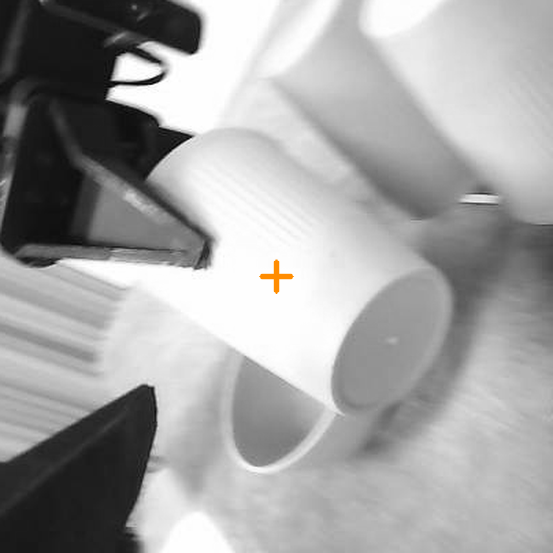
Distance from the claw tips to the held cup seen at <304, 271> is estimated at 9.2 cm.
